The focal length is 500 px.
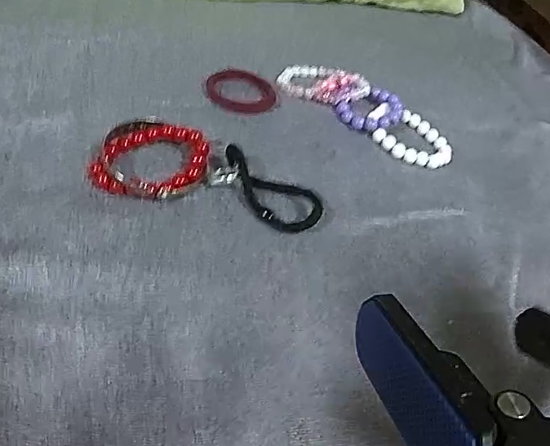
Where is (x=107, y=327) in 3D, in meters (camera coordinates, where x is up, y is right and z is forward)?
(-0.048, -0.073, 0.214)

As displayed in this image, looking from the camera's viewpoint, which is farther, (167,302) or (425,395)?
(167,302)

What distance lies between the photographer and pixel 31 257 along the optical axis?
0.734 ft

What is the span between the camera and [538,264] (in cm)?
31.4

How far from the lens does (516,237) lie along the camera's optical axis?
1.068 ft

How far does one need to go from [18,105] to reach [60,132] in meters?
0.042

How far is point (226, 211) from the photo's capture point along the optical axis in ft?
0.909

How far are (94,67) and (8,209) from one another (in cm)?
15.0

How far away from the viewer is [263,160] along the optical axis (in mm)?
312

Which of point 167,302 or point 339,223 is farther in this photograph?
point 339,223

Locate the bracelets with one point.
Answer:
(153, 158)

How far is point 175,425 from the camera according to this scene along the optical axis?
0.195 meters

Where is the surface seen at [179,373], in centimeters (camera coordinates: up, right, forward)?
(-6.6, -3.9, 21.0)

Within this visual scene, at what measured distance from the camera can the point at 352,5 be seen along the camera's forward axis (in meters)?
0.531

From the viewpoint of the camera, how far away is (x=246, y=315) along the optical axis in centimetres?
23.7

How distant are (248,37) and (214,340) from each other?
288 millimetres

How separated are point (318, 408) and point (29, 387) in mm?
125

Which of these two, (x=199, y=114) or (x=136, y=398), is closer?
(x=136, y=398)
